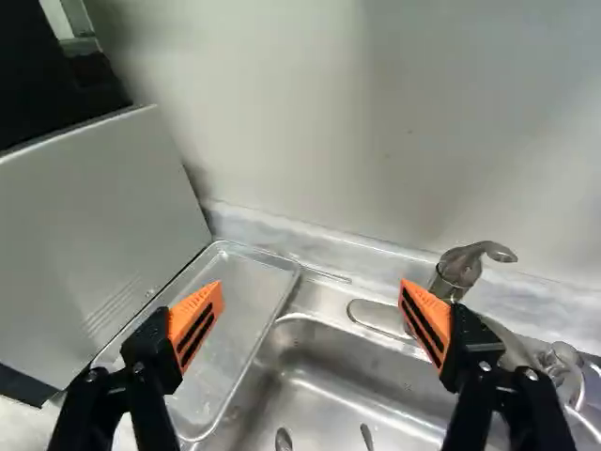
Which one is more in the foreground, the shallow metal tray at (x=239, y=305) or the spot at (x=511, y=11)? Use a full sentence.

Of the shallow metal tray at (x=239, y=305) and the spot at (x=511, y=11), nearest the camera position is the spot at (x=511, y=11).

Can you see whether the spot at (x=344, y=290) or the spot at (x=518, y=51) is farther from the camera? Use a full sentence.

Of the spot at (x=344, y=290) and the spot at (x=518, y=51), the one sitting further away is the spot at (x=344, y=290).

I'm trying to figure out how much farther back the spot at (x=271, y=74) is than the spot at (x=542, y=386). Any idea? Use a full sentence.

The additional distance from the camera to the spot at (x=271, y=74), beyond the spot at (x=542, y=386), is 0.238 m.

